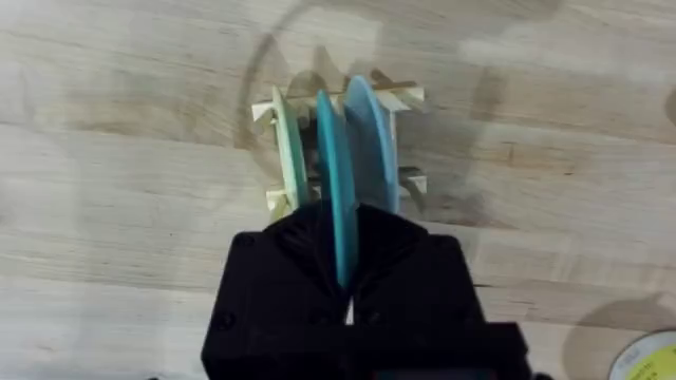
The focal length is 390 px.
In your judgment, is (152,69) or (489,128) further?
(489,128)

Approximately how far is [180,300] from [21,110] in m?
0.194

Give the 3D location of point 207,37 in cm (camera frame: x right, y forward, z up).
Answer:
(-9.7, 27.7, 10.6)

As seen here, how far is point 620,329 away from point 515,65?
0.928ft

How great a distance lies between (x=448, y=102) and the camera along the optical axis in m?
0.298

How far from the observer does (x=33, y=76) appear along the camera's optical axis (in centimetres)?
28.1

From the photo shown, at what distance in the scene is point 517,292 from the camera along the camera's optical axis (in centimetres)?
35.7

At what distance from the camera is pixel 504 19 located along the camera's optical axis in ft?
0.920

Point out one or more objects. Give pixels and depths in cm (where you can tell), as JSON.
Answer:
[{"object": "turquoise plate", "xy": [337, 181]}, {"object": "dish rack", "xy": [401, 99], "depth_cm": 28.3}]

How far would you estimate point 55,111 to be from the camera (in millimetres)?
289

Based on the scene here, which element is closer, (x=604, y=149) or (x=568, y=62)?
(x=568, y=62)

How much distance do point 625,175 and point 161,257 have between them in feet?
1.310

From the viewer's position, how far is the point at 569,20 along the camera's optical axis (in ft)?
0.926

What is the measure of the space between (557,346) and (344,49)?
347 millimetres

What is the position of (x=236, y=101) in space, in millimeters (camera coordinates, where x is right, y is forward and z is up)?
(-80, 292, 63)

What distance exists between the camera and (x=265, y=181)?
1.028 ft

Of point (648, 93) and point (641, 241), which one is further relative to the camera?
point (641, 241)

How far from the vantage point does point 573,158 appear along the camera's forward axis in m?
0.317
